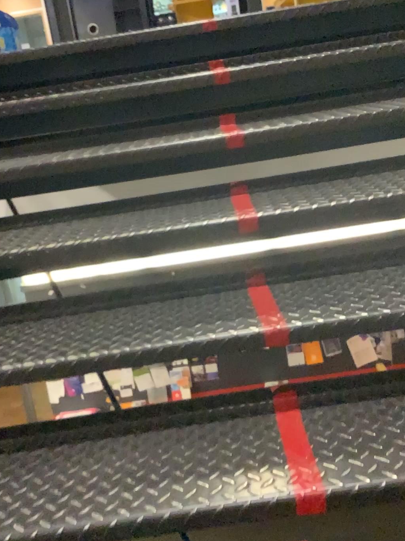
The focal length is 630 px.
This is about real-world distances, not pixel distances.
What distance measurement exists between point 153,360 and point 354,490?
47cm

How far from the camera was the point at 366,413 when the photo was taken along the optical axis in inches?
47.7

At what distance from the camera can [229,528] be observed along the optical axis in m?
1.05

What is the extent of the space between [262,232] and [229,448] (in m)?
0.58

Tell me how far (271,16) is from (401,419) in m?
1.74

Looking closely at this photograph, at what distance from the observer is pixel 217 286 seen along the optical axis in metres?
1.53

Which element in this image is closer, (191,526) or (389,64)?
(191,526)

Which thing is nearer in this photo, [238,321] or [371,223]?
[238,321]

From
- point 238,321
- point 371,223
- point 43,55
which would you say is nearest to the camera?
point 238,321

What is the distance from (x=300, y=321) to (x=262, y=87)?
1.05 m

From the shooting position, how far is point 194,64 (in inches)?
86.6

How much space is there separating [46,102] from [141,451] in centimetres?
127

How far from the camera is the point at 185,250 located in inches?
61.7

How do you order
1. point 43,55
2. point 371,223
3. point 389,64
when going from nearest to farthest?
1. point 371,223
2. point 389,64
3. point 43,55

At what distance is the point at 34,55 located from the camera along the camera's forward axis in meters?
2.29

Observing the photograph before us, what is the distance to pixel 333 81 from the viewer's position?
6.66 ft

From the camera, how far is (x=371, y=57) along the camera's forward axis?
6.89 ft

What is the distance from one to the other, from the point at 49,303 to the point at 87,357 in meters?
0.35

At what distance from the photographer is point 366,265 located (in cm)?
150

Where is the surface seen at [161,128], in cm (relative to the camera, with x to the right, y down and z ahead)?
(-13, -44, 199)

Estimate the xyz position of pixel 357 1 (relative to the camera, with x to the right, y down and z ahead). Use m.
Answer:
(0.55, -0.95, 2.23)

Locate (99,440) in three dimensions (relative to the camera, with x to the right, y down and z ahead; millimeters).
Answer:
(-205, 338, 1266)
